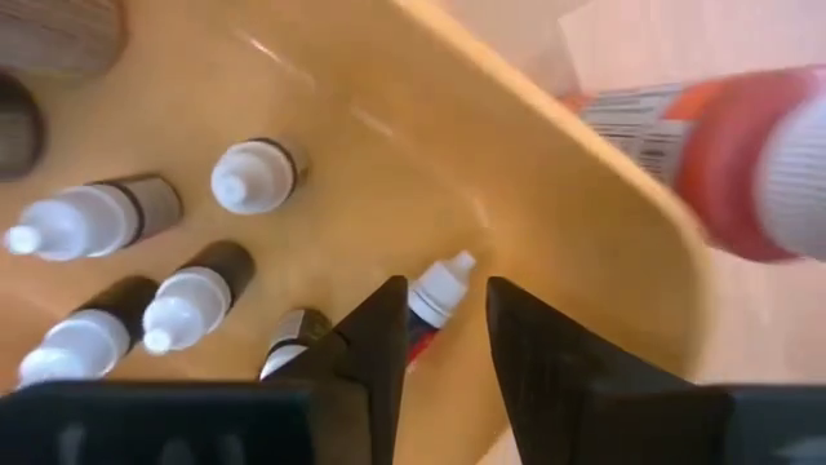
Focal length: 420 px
<question>How far forward must the end effector still travel before its fingertips draw even with the white cap at (448, 274)? Give it in m.</question>
<answer>Roughly 0.027 m</answer>
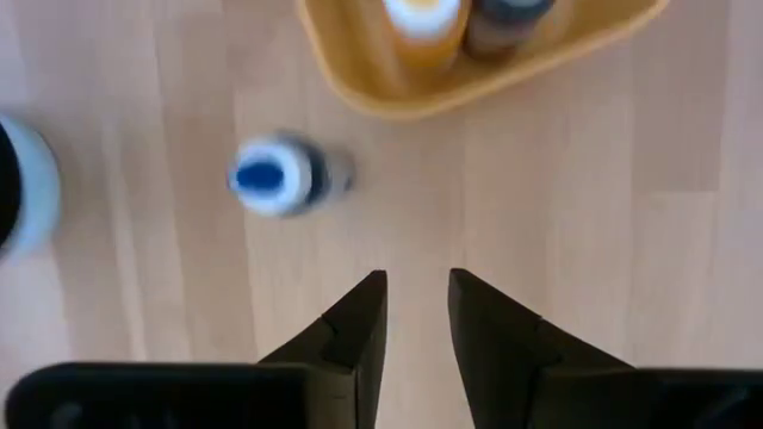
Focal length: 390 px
<question>How far forward must the end effector still travel before its fingertips draw even with the blue-tipped bottle at (280, 176)? Give it in m.</question>
<answer>Roughly 0.042 m</answer>
